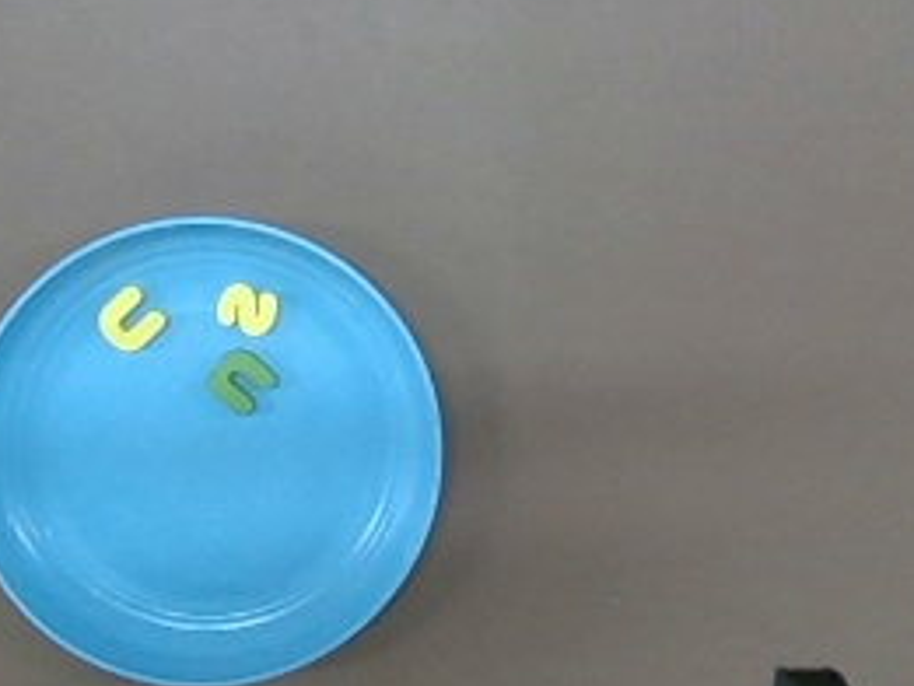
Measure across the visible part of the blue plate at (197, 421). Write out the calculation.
Physical size ≈ 19.8 cm
Opposite edges: (201, 218), (201, 684)
Apparent size = 684 - 218 = 466 px
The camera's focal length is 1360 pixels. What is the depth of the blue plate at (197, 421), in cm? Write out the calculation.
Depth = focal length * physical size / apparent size = 1360 * 19.8 / 466 = 57.8 cm
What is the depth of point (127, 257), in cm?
56.7
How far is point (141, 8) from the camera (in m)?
0.576
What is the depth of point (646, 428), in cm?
60.1
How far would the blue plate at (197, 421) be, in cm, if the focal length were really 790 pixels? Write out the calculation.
Depth = focal length * physical size / apparent size = 790 * 19.8 / 466 = 33.6 cm
